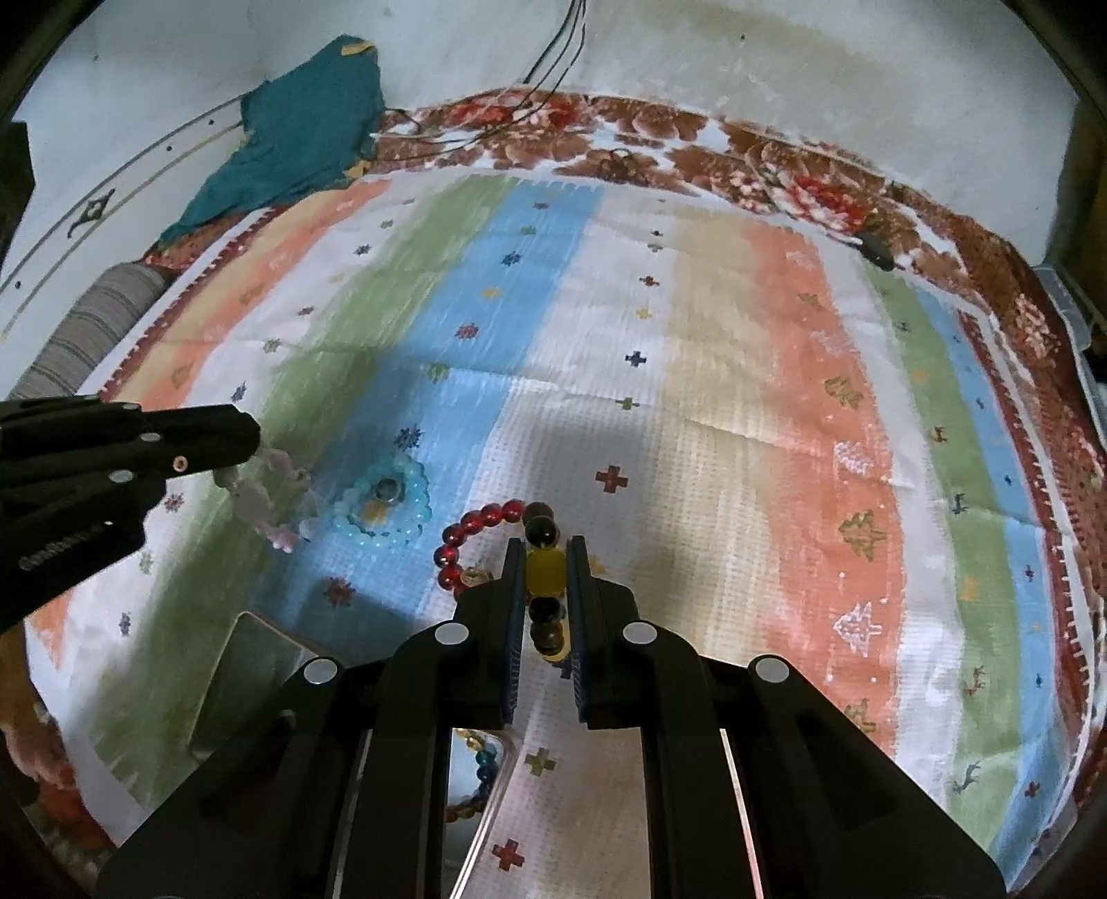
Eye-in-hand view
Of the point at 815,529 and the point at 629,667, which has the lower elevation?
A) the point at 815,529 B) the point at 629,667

A

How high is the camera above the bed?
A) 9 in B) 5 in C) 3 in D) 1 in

A

